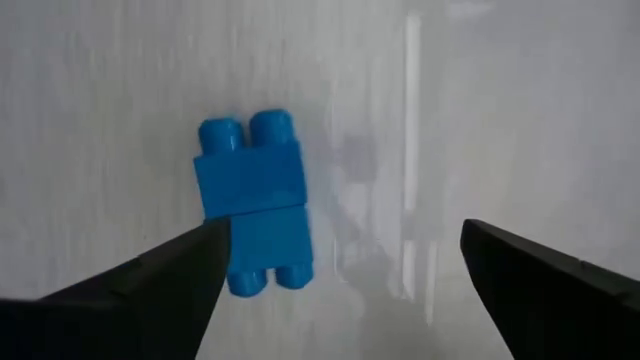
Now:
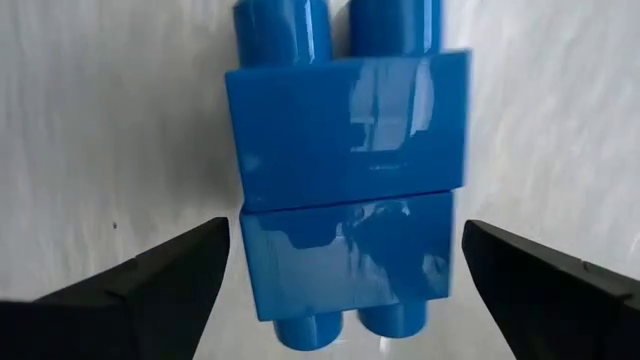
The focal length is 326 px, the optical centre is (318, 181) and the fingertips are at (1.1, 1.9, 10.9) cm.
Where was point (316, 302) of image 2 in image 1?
[248, 264]
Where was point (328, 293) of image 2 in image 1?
[255, 258]
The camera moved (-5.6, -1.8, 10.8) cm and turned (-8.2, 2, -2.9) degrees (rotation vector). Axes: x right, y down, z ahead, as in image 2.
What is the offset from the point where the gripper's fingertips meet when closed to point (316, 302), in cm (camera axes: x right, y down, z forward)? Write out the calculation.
In image 1: (248, 264)
Lens distortion: small
With the camera's turn undone = (248, 264) rotated by (8.2, -2, 2.9) degrees = (235, 212)
Shift in y = 212 - 302 = -90 px
Pixels from centre = 212 - 181 = 31 px
Depth = (focal length * move down - pixels from centre * move ahead) / shift = (326 * (-1.8) - 31 * 10.8) / (-90) = (-586.8 - 334.8) / (-90) = -921.6 / (-90) = 10.2 cm
Right of the camera = (x - centre x) * depth / focal length = (316 - 318) * 10.2 / 326 = -0.1 cm
Down from the camera = (y - centre y) * depth / focal length = (302 - 181) * 10.2 / 326 = 3.8 cm
Offset = (right, down, depth) - fingertips = (-0.1, 3.8, 10.2) - (1.1, 1.9, 10.9) = (-1.2, 1.9, -0.7) cm
Between the fingers? maybe
